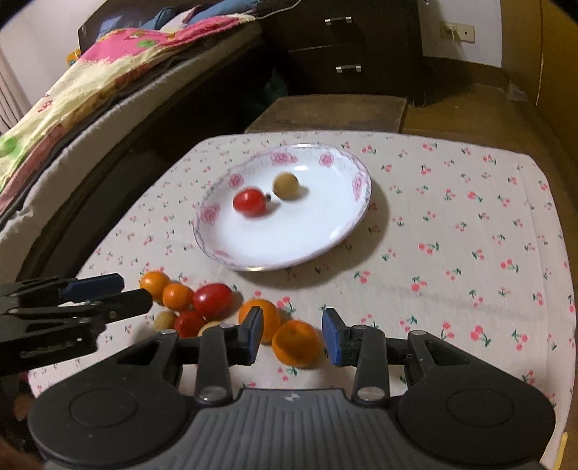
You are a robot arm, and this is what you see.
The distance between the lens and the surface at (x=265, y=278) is 247 mm.
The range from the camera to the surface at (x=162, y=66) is 468 mm.
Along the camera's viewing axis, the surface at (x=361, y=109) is 413 mm out.
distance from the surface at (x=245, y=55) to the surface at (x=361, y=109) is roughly 567 mm
